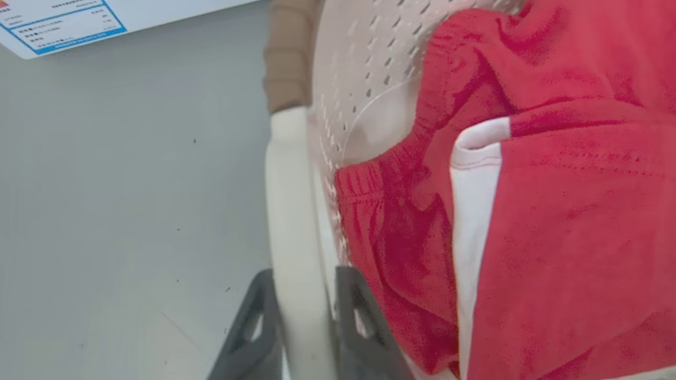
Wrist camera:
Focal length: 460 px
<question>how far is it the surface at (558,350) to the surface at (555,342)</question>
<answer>Around 0.4 centimeters.</answer>
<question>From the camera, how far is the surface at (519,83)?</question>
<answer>Around 18.5 centimeters.</answer>
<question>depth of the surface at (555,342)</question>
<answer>Around 18.2 centimeters.</answer>
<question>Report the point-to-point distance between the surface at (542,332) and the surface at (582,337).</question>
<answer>Around 1.6 centimeters.</answer>
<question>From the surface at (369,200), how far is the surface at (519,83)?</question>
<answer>Around 7.8 centimeters.</answer>
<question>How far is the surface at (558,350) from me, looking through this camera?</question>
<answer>Around 18.3 centimeters.</answer>
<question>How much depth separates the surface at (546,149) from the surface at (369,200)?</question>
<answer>Around 3.9 centimeters.</answer>
